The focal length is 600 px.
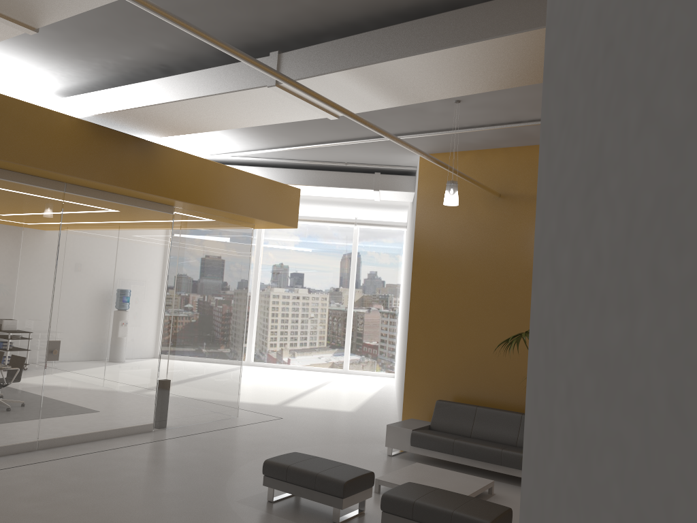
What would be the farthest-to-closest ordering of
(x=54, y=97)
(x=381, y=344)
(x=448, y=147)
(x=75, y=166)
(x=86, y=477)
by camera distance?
(x=381, y=344)
(x=448, y=147)
(x=54, y=97)
(x=75, y=166)
(x=86, y=477)

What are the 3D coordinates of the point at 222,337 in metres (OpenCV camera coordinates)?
(-2.04, 1.24, 9.82)

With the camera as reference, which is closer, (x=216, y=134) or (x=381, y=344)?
(x=216, y=134)

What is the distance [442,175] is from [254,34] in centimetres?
448

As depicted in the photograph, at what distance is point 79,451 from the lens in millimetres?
7385

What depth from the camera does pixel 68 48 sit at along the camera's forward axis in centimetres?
634

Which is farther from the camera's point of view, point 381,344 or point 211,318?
point 381,344

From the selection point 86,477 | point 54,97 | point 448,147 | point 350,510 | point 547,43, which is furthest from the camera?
point 448,147

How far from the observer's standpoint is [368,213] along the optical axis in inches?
644

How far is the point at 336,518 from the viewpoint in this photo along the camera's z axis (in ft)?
18.5

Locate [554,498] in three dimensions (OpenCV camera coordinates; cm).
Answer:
(40, 46, 116)

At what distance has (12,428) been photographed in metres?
7.07

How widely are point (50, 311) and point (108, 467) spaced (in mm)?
2041

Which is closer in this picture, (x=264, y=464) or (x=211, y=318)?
(x=264, y=464)

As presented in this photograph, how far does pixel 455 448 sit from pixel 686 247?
7.47 metres

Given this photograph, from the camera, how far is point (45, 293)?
7.36 m

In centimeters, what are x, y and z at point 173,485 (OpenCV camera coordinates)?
(-184, 237, 637)

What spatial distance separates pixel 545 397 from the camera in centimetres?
127

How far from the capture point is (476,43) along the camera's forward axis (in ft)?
14.8

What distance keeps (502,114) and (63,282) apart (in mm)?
5841

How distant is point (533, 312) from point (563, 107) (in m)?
0.47

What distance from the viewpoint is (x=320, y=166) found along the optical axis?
11055 mm

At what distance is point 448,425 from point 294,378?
7.82m
